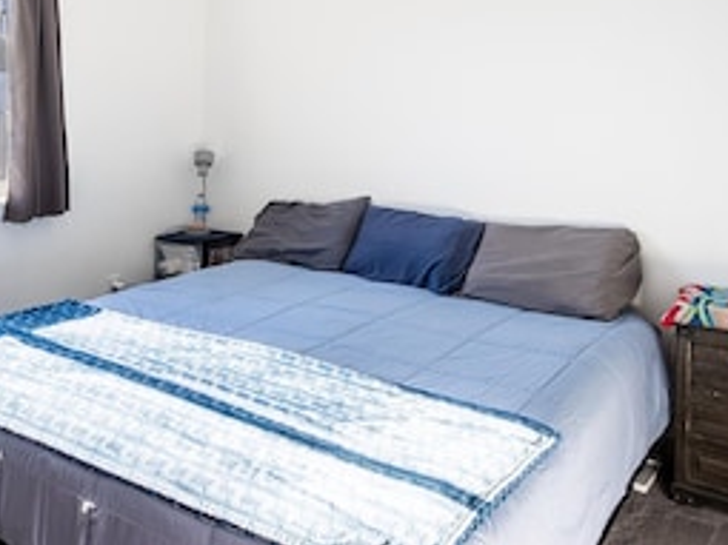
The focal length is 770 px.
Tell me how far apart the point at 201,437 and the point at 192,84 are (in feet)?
9.43

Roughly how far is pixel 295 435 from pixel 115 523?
0.44m

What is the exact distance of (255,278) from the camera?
3.44 metres

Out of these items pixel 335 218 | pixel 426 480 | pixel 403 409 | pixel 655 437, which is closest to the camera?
pixel 426 480

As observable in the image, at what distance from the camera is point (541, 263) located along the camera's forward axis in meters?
3.15

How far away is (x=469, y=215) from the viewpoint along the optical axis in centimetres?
362

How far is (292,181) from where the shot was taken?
13.6 ft

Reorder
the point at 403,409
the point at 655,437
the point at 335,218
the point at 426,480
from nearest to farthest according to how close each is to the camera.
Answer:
the point at 426,480
the point at 403,409
the point at 655,437
the point at 335,218

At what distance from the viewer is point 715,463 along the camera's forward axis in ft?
9.37

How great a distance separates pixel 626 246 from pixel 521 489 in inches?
63.2

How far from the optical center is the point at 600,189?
3.29 metres

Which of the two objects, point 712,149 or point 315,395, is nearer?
point 315,395

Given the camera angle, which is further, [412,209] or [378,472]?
[412,209]

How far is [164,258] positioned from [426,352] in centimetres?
195

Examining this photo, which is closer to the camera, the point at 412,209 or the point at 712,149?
the point at 712,149

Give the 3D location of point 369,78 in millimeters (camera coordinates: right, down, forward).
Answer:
(24, -993, 3780)

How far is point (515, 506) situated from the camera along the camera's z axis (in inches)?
68.8

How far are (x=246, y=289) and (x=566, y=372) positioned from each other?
139 cm

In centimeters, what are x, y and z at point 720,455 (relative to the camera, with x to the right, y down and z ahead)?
(122, 60, 284)

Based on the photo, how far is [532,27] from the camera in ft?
10.9

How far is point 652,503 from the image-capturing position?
116 inches

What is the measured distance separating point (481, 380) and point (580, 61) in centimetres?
160

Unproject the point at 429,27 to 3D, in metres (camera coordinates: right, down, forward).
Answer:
(0.31, -1.19, 3.56)
